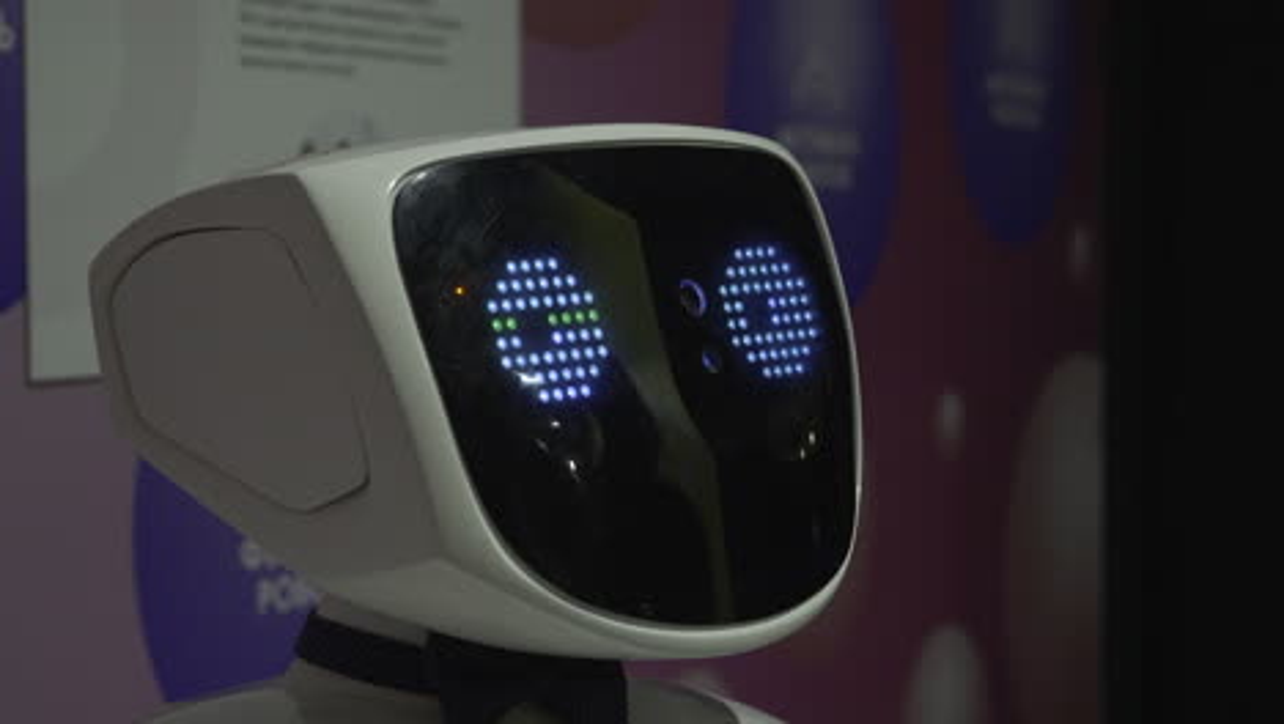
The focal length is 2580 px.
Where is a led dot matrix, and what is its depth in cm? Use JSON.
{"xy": [547, 330], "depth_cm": 89.5}
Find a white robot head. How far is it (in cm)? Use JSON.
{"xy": [508, 379], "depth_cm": 88.0}
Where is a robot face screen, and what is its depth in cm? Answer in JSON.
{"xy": [640, 371], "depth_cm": 91.3}
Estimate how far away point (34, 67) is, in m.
1.25
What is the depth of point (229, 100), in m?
1.36
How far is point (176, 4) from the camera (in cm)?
132.0
